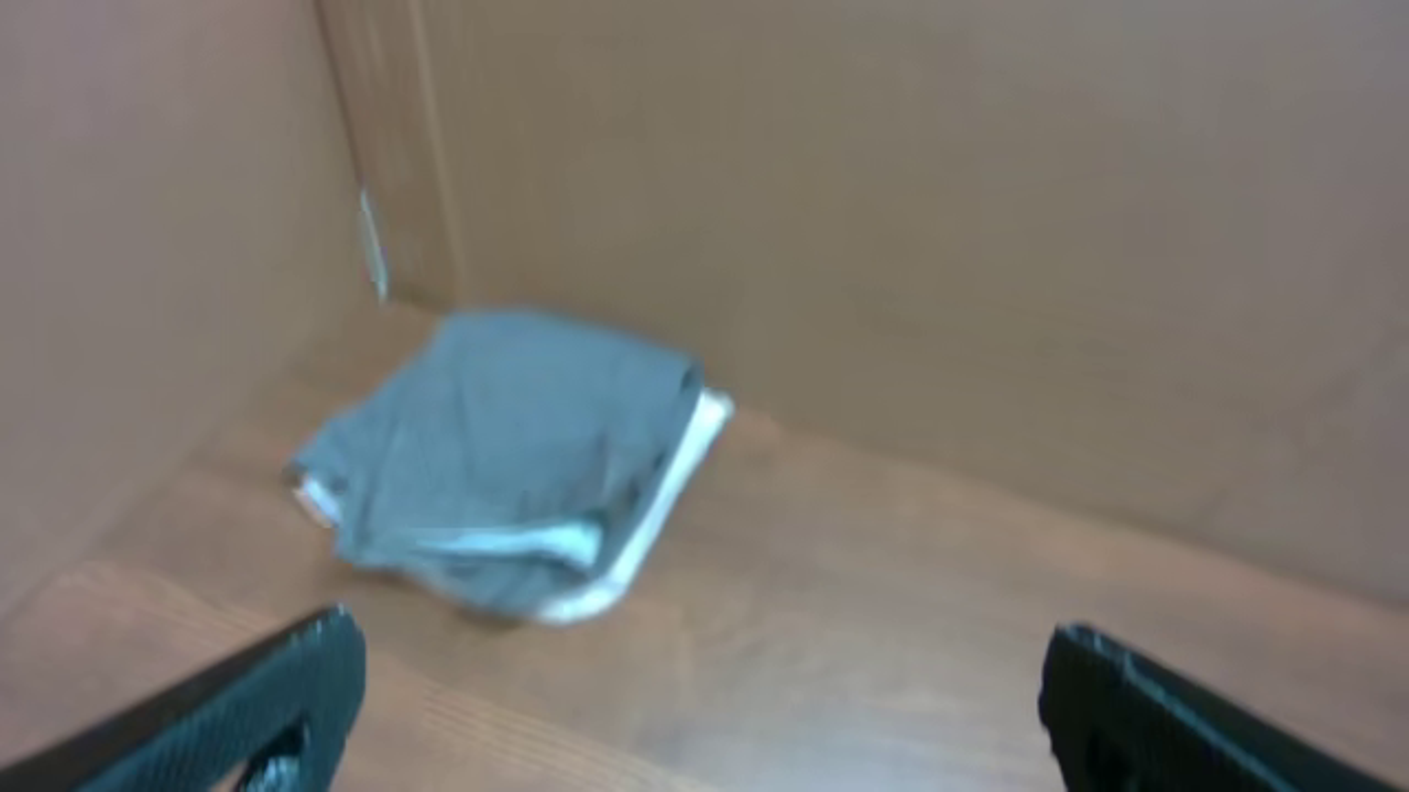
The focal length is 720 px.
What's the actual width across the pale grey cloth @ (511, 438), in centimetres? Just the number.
27
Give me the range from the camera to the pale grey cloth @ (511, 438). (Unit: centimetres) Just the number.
58
